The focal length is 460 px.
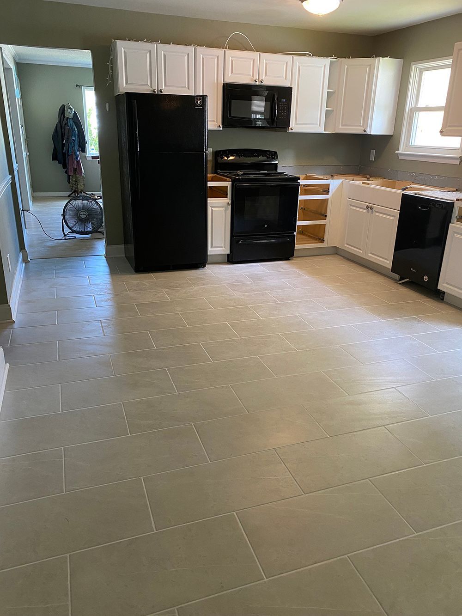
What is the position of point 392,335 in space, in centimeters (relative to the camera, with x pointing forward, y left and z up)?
(330, -116, -20)

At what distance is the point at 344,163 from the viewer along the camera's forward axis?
5.81m

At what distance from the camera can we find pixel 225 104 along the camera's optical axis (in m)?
4.71

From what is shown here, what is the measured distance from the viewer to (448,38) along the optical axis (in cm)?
443

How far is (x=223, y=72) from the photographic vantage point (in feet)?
15.1

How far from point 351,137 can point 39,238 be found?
13.8 feet

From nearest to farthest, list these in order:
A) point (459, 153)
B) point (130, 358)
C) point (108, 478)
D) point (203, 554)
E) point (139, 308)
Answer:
point (203, 554), point (108, 478), point (130, 358), point (139, 308), point (459, 153)

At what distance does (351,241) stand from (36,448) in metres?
4.08

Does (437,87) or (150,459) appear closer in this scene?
(150,459)

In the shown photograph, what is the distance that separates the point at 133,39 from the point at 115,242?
6.78 ft

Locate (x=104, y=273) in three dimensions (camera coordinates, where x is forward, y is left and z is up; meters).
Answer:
(4.61, 1.27, 0.35)

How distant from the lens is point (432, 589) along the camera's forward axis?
1438mm

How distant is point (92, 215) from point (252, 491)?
4.98 m

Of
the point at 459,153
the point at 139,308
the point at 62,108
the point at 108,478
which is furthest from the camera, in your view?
the point at 62,108

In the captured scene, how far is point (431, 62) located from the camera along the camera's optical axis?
465cm

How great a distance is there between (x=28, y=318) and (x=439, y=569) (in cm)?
303

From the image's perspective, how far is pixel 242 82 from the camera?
4711mm

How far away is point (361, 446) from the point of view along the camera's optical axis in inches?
83.0

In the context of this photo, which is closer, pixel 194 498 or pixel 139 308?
pixel 194 498

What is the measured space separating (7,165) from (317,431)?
3894mm

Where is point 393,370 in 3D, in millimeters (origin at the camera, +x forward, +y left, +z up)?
(2801, -993, -384)

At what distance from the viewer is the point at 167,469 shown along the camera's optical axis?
1931 millimetres

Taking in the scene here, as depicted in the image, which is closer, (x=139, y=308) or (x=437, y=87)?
(x=139, y=308)
